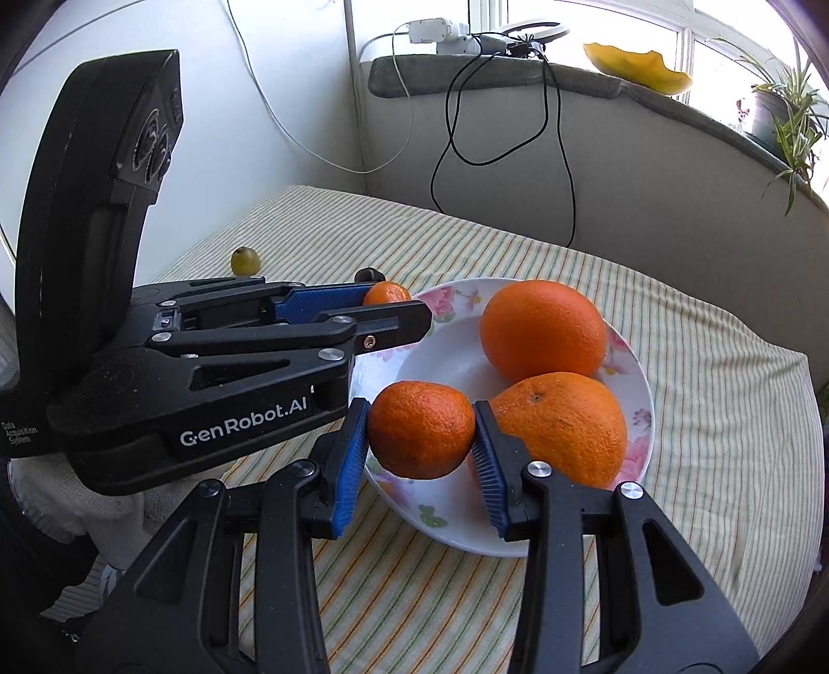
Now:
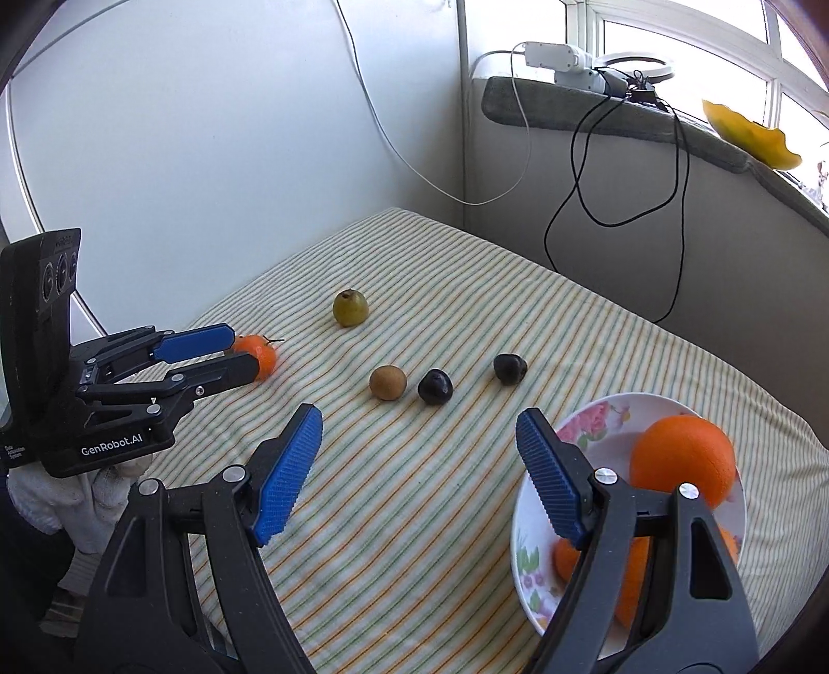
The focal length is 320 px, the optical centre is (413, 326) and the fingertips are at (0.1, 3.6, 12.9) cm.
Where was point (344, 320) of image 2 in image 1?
[238, 271]
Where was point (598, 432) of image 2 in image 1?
[444, 314]
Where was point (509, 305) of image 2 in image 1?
[376, 238]
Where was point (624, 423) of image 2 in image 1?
[474, 307]
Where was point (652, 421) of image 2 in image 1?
[495, 294]
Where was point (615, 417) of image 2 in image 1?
[463, 300]
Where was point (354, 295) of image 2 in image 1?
[245, 250]
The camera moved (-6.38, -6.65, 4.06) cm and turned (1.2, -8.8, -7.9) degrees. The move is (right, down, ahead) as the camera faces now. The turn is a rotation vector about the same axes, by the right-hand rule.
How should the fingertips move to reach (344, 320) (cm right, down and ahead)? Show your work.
Match in image 1: (238, 271)
Lens distortion: too large to triangulate
Estimated depth ≈ 28.5 cm
Right of the camera ≈ -6.3 cm
Down from the camera ≈ -0.6 cm
From the fingertips = (right, down, depth) - fingertips = (-6.3, -0.6, 28.5) - (0.1, 3.6, 12.9) = (-6.4, -4.2, 15.6) cm
Would the fingertips close on that exact spot? no
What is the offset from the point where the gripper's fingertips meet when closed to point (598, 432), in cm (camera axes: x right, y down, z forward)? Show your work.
Match in image 1: (444, 314)
Lens distortion: too large to triangulate
Estimated depth ≈ 17.3 cm
Right of the camera ≈ 11.9 cm
Down from the camera ≈ 6.8 cm
From the fingertips = (right, down, depth) - fingertips = (11.9, 6.8, 17.3) - (0.1, 3.6, 12.9) = (11.8, 3.2, 4.4) cm
Would the fingertips close on that exact spot? no
